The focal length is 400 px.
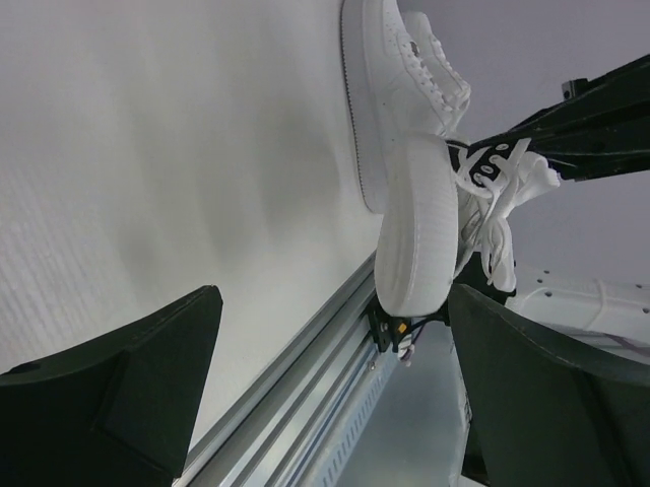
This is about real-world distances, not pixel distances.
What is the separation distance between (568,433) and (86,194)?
0.701 feet

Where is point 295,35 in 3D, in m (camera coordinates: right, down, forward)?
(-0.033, -0.199, 0.374)

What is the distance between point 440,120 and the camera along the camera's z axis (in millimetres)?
454

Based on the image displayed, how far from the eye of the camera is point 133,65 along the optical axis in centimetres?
22.1

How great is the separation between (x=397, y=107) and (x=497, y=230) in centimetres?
25.6

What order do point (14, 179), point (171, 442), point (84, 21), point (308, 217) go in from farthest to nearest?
point (308, 217) > point (84, 21) > point (14, 179) > point (171, 442)

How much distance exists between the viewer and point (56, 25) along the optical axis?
7.30 inches

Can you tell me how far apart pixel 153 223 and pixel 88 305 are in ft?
0.189

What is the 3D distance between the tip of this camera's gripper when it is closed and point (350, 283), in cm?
31.2

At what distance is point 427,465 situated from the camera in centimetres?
69.0

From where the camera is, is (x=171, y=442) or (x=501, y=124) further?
(x=501, y=124)

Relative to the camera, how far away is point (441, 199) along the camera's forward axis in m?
0.222

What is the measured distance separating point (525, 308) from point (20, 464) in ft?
1.648

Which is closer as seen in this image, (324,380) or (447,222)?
(447,222)

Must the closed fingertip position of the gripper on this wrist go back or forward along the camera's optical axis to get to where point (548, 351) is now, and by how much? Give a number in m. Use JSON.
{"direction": "back", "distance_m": 0.067}

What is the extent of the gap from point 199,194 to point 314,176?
155 mm

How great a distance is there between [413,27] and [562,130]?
1.351ft

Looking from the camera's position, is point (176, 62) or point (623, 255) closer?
point (176, 62)

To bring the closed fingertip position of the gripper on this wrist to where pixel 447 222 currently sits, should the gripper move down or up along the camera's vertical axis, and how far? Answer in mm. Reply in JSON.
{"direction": "up", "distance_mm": 31}

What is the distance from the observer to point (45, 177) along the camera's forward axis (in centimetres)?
17.9

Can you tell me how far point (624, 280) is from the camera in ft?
2.369

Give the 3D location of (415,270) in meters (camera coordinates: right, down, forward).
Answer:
(0.046, 0.014, 0.214)

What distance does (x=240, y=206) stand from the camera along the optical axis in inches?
11.63

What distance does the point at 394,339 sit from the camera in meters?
0.538

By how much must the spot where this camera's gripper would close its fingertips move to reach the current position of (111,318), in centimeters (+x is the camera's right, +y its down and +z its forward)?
(-11.4, 1.9, 5.4)

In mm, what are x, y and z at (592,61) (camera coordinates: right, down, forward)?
(423, -295, 632)

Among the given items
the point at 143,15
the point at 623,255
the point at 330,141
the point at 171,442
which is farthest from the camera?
the point at 623,255
